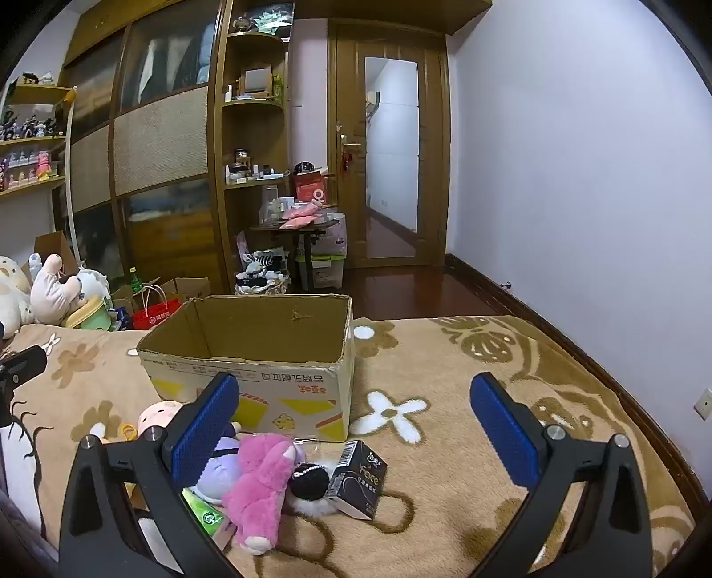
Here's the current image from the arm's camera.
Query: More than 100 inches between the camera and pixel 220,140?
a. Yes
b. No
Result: b. No
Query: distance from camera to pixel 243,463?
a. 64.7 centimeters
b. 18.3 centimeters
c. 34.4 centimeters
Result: b. 18.3 centimeters
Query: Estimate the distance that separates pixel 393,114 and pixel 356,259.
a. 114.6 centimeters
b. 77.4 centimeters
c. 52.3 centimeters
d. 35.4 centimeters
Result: a. 114.6 centimeters
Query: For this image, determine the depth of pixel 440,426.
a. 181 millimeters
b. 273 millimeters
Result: b. 273 millimeters
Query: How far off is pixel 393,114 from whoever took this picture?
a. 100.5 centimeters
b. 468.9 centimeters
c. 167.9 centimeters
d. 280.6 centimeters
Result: c. 167.9 centimeters
